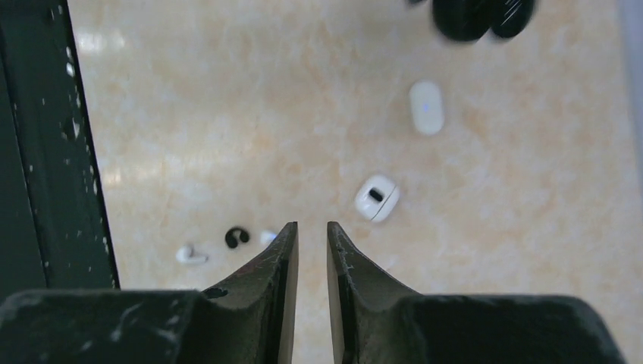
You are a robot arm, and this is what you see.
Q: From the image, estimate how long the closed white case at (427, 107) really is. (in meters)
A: Around 0.066 m, longest side.
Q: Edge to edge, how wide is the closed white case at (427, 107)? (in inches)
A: Somewhere near 1.6 in.
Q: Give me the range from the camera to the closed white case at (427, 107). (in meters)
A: The camera is 0.391 m from the closed white case at (427, 107).
